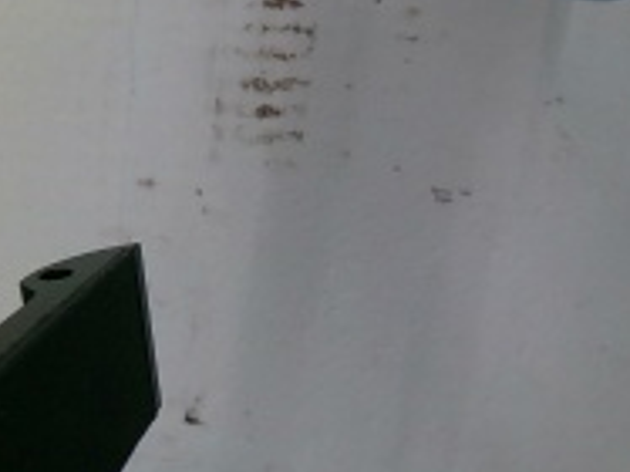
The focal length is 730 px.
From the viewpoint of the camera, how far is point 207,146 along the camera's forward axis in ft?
1.047

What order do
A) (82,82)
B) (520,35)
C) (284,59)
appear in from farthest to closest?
1. (82,82)
2. (284,59)
3. (520,35)

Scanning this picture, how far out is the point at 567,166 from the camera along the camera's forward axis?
286 millimetres

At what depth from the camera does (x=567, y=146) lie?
0.285m

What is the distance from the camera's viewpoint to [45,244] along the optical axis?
1.107 feet

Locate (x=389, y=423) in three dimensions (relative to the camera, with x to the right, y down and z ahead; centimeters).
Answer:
(3.2, 7.9, 30.5)

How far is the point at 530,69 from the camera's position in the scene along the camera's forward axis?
0.945ft

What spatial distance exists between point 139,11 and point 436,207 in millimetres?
150

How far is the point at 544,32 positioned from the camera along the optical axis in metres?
0.287

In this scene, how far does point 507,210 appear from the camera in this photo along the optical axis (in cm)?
29.1

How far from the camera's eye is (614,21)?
0.919ft

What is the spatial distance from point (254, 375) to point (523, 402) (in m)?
0.114

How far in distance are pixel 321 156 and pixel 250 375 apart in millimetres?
98

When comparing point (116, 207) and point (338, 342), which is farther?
point (116, 207)

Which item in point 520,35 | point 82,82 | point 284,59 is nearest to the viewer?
point 520,35

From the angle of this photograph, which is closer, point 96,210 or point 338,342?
point 338,342

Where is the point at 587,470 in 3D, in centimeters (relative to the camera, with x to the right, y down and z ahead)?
(11.3, 9.7, 28.6)

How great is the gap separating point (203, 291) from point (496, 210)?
0.422 ft

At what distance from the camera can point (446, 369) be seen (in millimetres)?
299

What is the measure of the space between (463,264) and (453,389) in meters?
0.052

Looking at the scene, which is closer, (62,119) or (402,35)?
(402,35)

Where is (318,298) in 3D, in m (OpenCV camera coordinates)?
(0.003, 0.026, 0.310)

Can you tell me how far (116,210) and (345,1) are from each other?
5.18 inches
